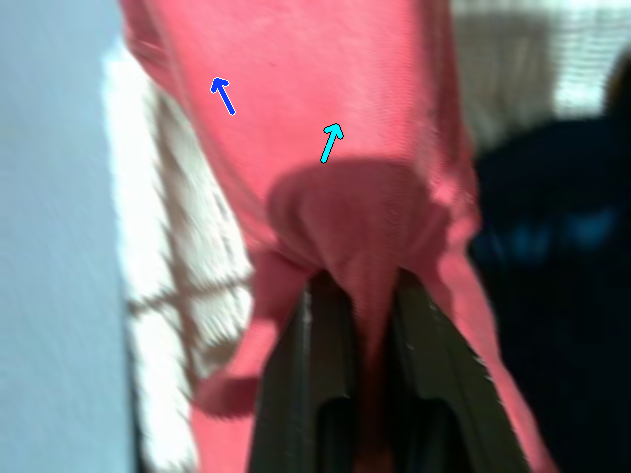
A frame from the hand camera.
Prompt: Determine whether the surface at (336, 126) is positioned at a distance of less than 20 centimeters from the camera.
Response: Yes

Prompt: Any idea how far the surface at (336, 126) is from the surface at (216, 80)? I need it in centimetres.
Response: 3.5

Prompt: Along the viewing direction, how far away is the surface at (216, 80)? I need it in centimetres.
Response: 10.4

